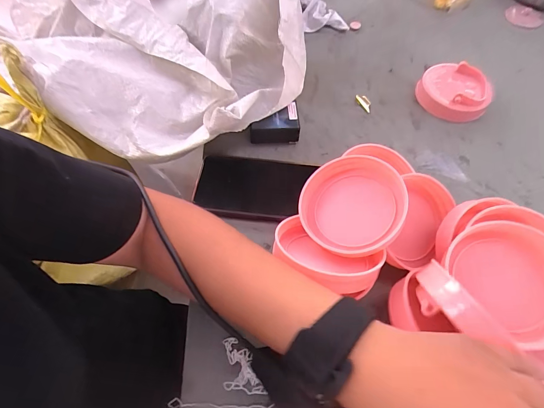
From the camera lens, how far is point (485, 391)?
6.19 inches

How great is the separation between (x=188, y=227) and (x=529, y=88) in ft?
1.637

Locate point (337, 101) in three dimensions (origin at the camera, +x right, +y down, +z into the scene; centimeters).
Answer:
(9.4, -14.7, 43.9)

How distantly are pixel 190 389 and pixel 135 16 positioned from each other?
1.637 feet

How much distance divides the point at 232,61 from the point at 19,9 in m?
0.833

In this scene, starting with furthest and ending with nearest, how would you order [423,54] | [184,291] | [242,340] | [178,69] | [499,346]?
[423,54] > [178,69] > [184,291] > [242,340] > [499,346]

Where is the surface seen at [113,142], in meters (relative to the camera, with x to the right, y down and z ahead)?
(-0.207, -0.081, 0.403)

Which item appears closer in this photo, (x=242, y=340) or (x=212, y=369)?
(x=242, y=340)

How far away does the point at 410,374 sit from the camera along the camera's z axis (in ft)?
0.534

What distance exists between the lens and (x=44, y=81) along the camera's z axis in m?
0.406

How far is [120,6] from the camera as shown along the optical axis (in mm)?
465

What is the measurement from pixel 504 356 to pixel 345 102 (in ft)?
1.144

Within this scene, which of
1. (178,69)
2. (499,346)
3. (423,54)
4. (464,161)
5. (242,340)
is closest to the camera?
(499,346)

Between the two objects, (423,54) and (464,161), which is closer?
(464,161)

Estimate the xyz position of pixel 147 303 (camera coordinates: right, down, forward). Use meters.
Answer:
(-0.162, 0.130, 0.401)

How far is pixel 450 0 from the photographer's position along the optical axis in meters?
0.504

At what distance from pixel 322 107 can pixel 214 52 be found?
17.0cm

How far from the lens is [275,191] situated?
45.3cm

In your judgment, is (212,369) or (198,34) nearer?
(212,369)

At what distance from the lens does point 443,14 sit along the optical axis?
0.528 meters

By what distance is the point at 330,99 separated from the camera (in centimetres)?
44.1

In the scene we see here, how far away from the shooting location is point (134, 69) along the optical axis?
0.425 meters

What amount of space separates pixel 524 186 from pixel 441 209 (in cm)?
12.9
